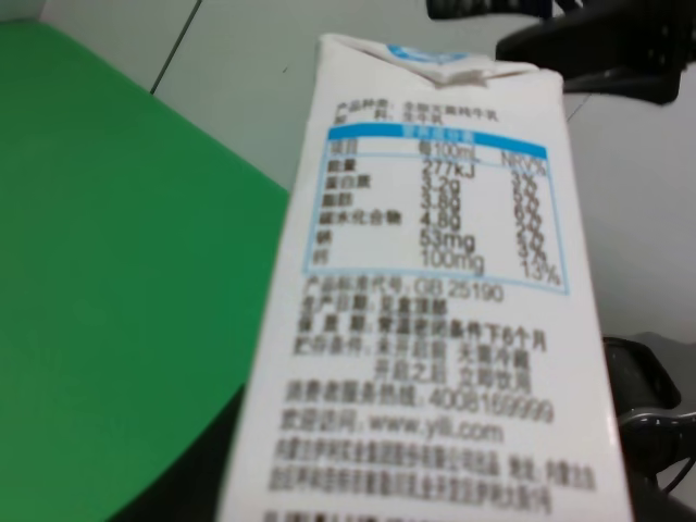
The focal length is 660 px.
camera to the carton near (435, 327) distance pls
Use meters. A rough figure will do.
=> 0.07m
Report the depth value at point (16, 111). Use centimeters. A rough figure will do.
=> 57cm
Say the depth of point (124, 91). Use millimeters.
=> 717mm
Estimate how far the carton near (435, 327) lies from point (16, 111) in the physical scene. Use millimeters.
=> 604mm
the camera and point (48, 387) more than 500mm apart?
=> No
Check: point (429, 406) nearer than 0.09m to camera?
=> Yes
